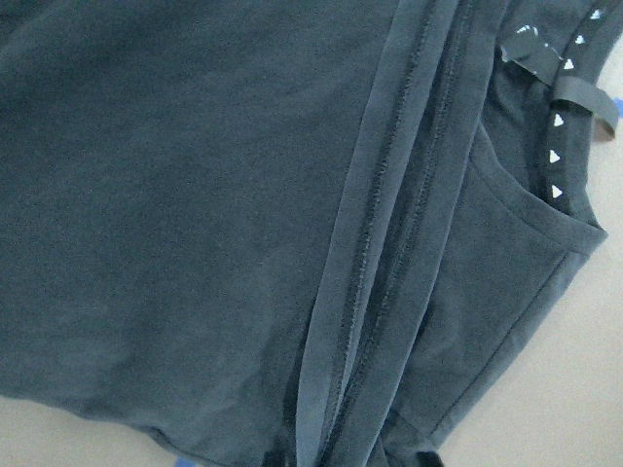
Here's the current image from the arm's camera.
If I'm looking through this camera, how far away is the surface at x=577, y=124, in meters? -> Close to 0.252m.
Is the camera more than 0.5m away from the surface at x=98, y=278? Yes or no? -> no
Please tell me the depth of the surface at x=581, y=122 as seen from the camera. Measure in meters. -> Somewhere near 0.252m.
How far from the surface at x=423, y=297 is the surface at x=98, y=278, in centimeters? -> Around 16.3cm.
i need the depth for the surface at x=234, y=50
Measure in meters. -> Around 0.251m.
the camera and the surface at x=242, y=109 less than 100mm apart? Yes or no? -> no
